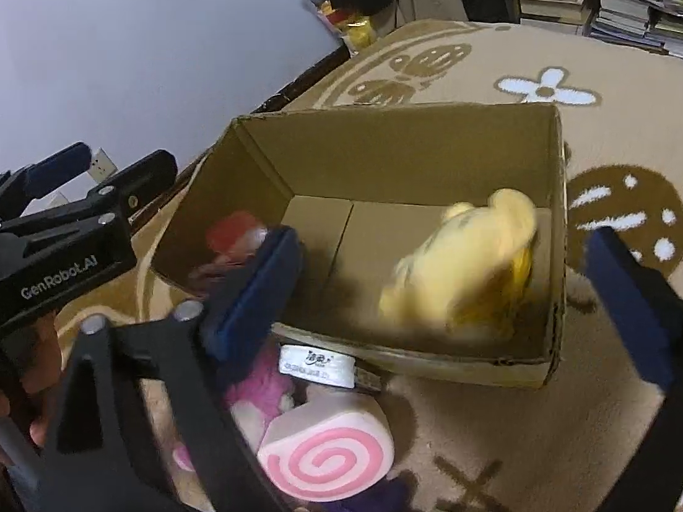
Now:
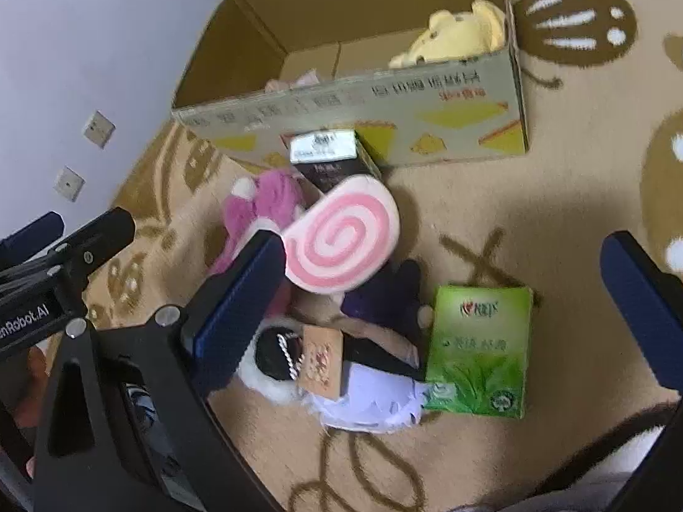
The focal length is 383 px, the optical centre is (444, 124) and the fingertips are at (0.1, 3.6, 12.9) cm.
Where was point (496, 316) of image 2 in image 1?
out of view
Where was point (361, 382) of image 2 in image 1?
out of view
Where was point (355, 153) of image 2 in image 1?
[352, 382]
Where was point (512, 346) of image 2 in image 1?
out of view
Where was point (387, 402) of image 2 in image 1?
out of view
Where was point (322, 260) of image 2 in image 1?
[307, 477]
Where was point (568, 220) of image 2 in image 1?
[574, 465]
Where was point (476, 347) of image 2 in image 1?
out of view
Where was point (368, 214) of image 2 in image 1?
[359, 447]
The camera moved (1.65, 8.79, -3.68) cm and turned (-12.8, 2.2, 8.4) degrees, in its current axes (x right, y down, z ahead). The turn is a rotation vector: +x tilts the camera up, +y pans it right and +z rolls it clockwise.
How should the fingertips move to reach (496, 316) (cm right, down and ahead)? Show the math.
Match in image 1: out of view, so can't triangulate
Depth ≈ 18.3 cm
Right of the camera ≈ 2.8 cm
Down from the camera ≈ 10.1 cm
From the fingertips = (right, down, depth) - fingertips = (2.8, 10.1, 18.3) - (0.1, 3.6, 12.9) = (2.7, 6.5, 5.4) cm
Between the fingers? no
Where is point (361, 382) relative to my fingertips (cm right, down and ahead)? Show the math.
Match in image 1: out of view, so can't triangulate
Depth ≈ 16.4 cm
Right of the camera ≈ -4.3 cm
Down from the camera ≈ 13.5 cm
From the fingertips = (right, down, depth) - fingertips = (-4.3, 13.5, 16.4) - (0.1, 3.6, 12.9) = (-4.4, 9.9, 3.5) cm
Between the fingers? no
